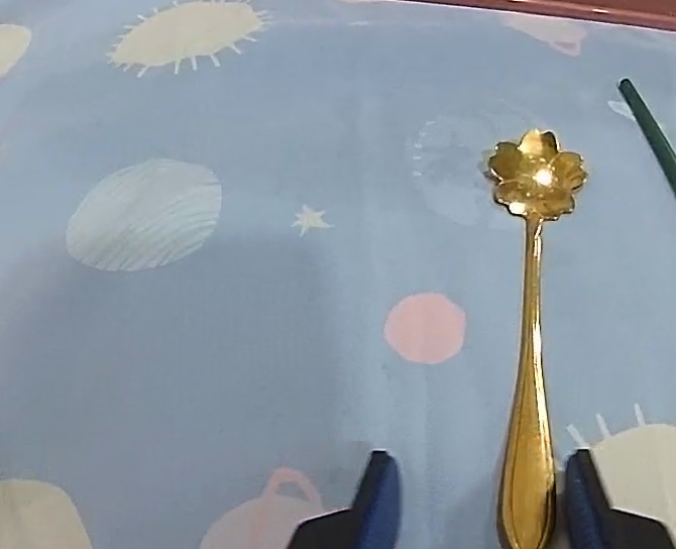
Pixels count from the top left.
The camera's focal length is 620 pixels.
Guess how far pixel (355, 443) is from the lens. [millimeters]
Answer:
130
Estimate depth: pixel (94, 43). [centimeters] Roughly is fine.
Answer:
23
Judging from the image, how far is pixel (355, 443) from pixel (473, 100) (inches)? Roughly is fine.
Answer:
5
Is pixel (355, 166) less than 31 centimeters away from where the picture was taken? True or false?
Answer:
true
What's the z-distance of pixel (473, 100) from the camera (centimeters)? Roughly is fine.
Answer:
20
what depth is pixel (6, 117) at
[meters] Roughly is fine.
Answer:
0.21
